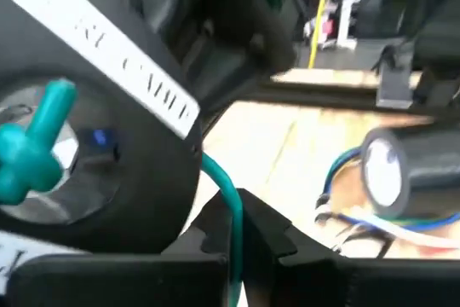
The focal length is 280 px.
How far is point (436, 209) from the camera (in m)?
0.283
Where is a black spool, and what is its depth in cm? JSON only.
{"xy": [416, 157], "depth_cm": 26.6}
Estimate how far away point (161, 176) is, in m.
0.065
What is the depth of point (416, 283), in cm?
3.4
